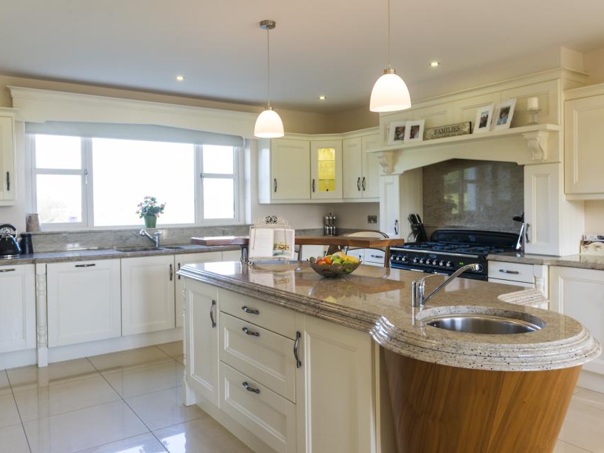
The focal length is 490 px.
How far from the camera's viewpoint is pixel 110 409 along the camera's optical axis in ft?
10.9

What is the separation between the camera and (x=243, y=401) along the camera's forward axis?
8.76ft

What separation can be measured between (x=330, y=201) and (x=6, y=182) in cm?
339

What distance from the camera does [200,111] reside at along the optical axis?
17.6ft

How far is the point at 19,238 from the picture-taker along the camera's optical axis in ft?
15.0

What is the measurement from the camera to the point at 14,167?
436 centimetres

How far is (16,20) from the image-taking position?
3.23m

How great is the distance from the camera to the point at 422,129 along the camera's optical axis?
4.72 meters

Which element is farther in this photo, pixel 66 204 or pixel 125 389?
pixel 66 204

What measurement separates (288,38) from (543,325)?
275 cm

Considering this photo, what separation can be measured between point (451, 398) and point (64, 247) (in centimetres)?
435

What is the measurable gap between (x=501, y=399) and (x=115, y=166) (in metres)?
4.66

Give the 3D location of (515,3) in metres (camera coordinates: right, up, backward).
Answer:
(1.31, 1.37, -3.00)

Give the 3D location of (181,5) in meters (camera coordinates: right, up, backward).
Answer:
(-0.74, 1.35, -3.02)

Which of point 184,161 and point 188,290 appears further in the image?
point 184,161

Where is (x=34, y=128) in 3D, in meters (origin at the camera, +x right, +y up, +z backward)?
(-2.52, 0.92, -4.69)

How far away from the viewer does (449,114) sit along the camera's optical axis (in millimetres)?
4555

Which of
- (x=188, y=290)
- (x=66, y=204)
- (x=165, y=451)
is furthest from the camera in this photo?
(x=66, y=204)

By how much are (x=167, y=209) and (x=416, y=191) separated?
9.10 ft

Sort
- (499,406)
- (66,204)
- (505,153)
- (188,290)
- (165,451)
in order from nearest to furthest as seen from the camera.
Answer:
(499,406)
(165,451)
(188,290)
(505,153)
(66,204)

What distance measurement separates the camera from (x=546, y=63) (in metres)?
3.90

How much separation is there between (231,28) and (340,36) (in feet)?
2.59

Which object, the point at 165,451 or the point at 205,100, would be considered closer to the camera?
the point at 165,451
